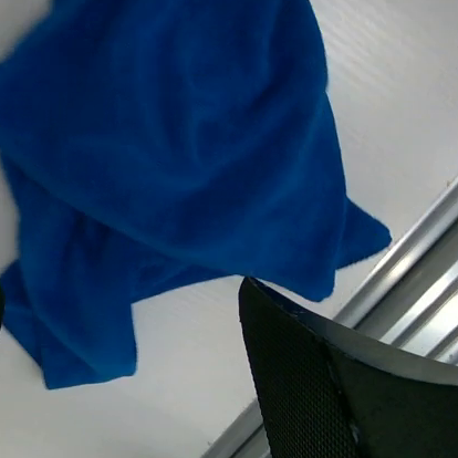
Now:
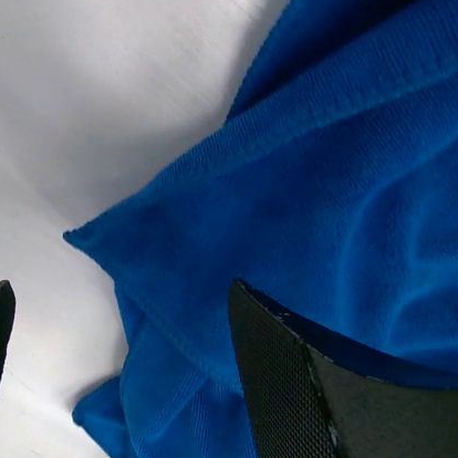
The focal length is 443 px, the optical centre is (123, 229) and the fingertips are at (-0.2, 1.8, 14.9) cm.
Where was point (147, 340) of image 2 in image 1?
[28, 196]
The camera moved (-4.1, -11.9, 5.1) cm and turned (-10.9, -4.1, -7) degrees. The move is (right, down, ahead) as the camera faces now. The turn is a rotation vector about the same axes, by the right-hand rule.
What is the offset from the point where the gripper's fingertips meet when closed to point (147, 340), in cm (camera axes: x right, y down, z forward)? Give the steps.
Match in image 1: (28, 196)
Lens distortion: small
Corrected for the turn = (28, 196) rotated by (10.9, 4.1, 7) degrees = (68, 100)
Shift in y = 100 − 340 = -240 px
Pixels from centre = 100 − 229 = -129 px
Depth = (focal length × move down − pixels from centre × move ahead) / shift = (443 × (-11.9) − (-129) × 5.1) / (-240) = (-5271.7 − (-657.9)) / (-240) = -4613.8 / (-240) = 19.2 cm
Right of the camera = (x − centre x) × depth / focal length = (147 − 123) × 19.2 / 443 = 1.0 cm
Down from the camera = (y − centre y) × depth / focal length = (340 − 229) × 19.2 / 443 = 4.8 cm
Offset = (right, down, depth) − fingertips = (1.0, 4.8, 19.2) − (-0.2, 1.8, 14.9) = (1.2, 3.0, 4.3) cm
Would the fingertips close on that exact spot? no
